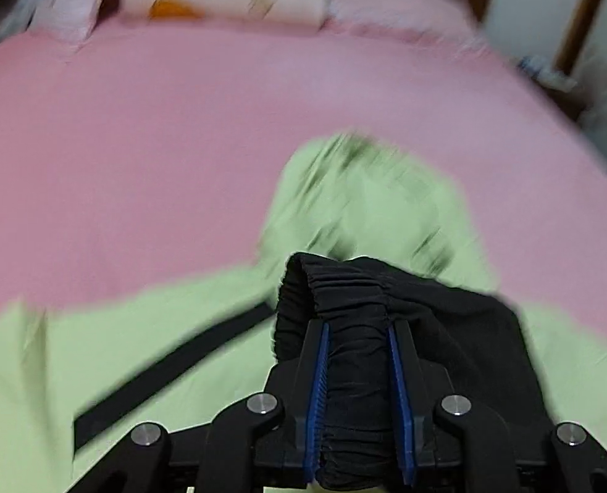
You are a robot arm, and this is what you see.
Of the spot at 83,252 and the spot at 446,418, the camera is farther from the spot at 83,252.
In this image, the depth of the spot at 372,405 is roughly 10.3 centimetres.
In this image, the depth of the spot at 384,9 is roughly 109.7 centimetres.
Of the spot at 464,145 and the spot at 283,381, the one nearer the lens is the spot at 283,381.
